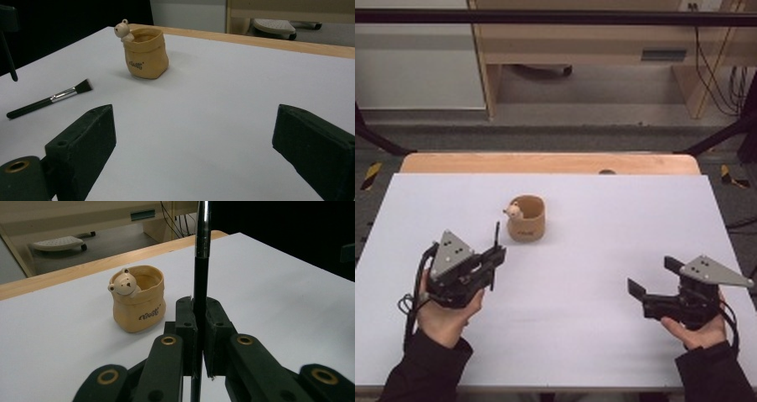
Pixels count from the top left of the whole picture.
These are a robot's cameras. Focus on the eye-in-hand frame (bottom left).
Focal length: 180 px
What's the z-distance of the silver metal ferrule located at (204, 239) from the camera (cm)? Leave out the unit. 7.8
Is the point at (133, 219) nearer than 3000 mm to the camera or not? yes
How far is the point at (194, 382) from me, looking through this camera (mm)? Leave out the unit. 98
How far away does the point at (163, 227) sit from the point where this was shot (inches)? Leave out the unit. 69.3
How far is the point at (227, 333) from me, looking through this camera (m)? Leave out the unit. 0.079
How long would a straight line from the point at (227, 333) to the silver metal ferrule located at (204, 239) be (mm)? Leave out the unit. 42
